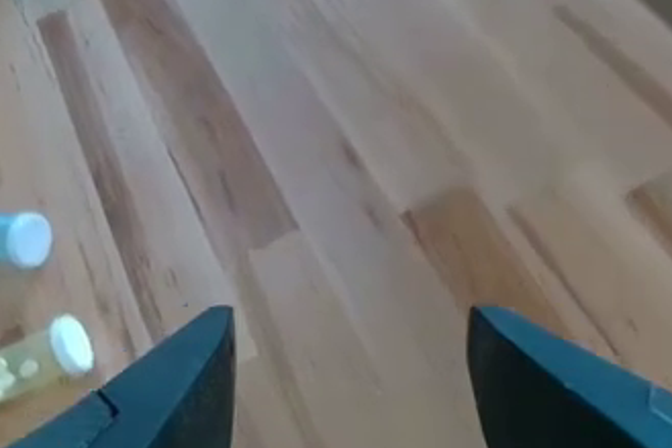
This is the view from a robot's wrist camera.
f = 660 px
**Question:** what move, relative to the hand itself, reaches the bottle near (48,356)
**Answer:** Shift 128 mm to the left, 112 mm down and 167 mm forward.

